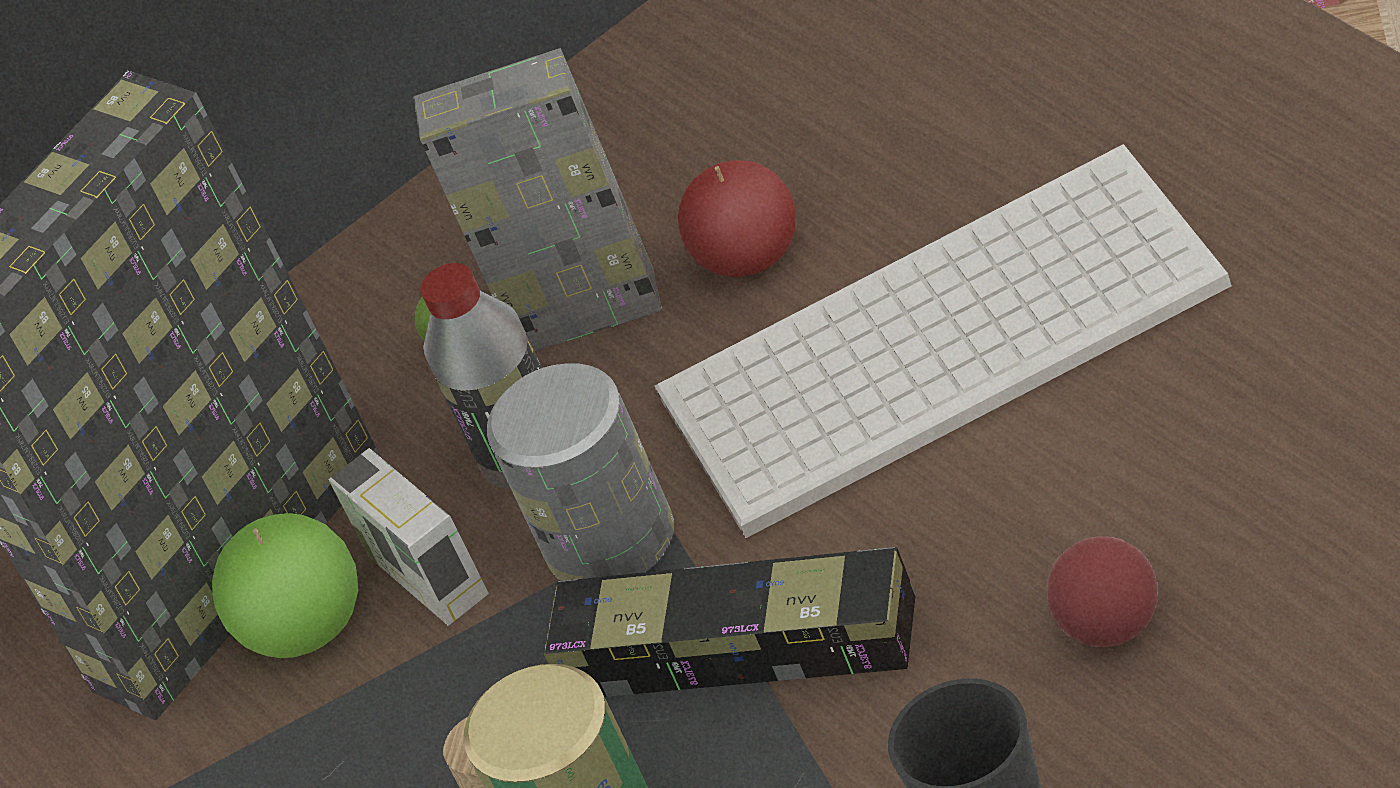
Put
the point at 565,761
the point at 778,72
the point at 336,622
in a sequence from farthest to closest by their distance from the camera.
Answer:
the point at 778,72 → the point at 336,622 → the point at 565,761

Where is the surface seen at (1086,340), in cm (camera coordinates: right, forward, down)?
(21.1, 232.8, -2.9)

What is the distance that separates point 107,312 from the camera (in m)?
2.24

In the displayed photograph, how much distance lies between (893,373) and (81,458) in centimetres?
44.7

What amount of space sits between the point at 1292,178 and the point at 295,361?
0.56m

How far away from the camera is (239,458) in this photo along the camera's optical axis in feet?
7.71

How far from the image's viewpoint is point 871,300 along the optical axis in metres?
2.39

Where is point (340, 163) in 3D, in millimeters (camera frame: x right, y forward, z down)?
(-229, 2714, -147)

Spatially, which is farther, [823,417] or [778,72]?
[778,72]

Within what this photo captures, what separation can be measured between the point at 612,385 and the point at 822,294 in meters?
0.21

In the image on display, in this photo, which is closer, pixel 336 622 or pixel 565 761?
pixel 565 761

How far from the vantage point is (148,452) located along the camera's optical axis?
7.514 ft

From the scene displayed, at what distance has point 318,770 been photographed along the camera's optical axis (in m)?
2.29

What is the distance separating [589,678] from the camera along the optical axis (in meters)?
2.13

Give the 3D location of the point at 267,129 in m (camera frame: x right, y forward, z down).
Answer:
(-0.270, 2.666, -0.165)

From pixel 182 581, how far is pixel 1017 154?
54.1cm

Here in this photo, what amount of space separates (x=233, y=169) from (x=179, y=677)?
0.950ft

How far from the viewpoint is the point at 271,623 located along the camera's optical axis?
231.0 cm

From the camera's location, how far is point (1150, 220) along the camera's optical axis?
2373 millimetres

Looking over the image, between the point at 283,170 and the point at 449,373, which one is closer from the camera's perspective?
the point at 449,373

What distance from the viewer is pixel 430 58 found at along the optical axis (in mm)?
2720

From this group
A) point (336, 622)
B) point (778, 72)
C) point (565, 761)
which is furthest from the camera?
point (778, 72)

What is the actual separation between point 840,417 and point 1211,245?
230 mm
